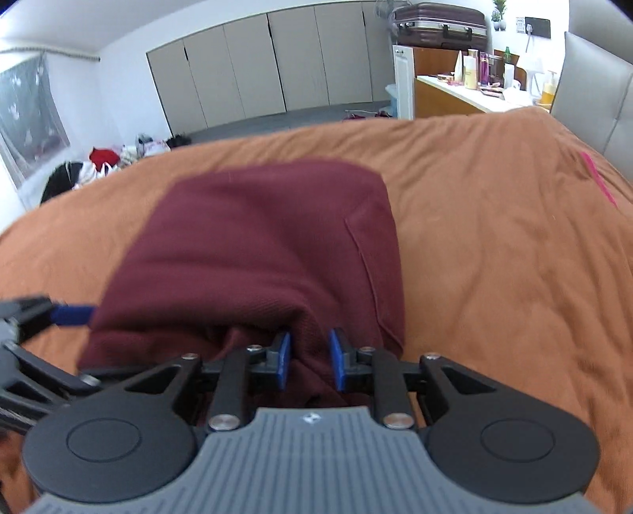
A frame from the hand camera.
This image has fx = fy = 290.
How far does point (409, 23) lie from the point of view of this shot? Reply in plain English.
Looking through the camera, point (409, 23) is about 42.9 in away.
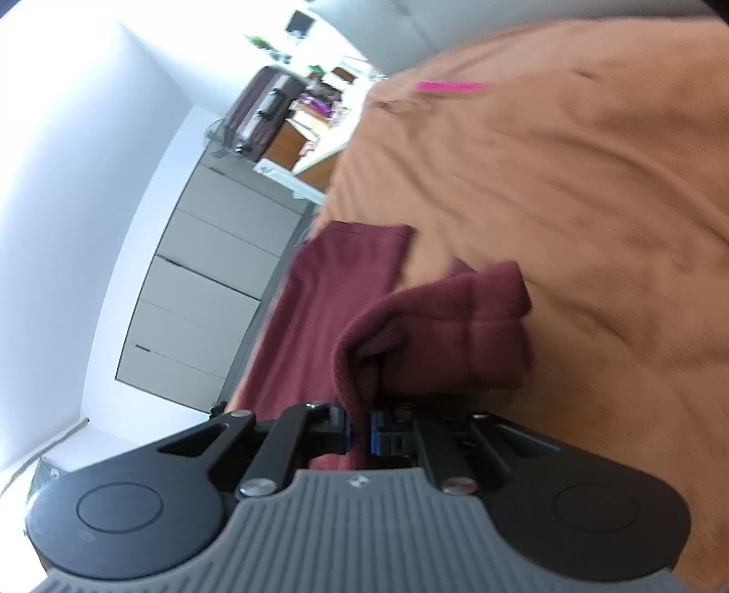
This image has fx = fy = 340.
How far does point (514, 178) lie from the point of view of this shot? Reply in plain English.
Looking through the camera, point (514, 178) is about 9.6 in away.
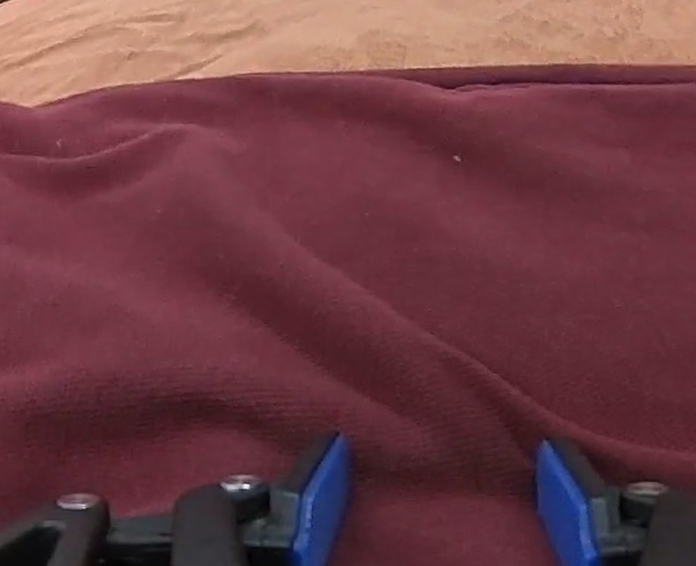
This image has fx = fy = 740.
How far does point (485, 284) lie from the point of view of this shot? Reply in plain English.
Looking through the camera, point (485, 284) is about 6.3 in away.
